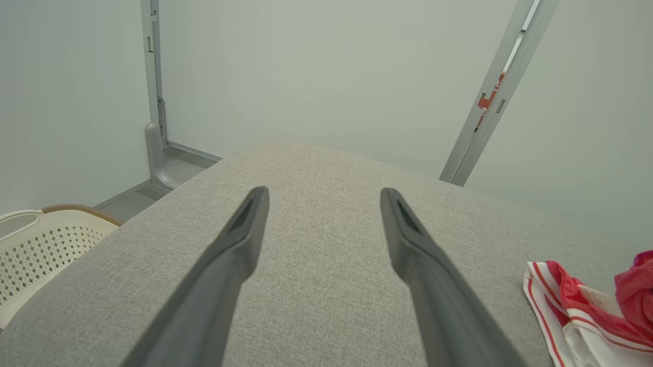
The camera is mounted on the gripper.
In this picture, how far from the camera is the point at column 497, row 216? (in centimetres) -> About 43.3 cm
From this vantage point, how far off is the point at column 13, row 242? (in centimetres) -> About 47.7 cm
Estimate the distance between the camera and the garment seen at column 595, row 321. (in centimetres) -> About 24.2 cm
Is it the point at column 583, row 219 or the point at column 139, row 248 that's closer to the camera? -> The point at column 139, row 248
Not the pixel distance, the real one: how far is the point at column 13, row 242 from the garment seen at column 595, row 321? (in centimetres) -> About 86.6 cm
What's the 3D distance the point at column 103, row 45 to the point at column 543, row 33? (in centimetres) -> About 96.9 cm
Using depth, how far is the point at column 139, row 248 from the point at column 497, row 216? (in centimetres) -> About 47.9 cm
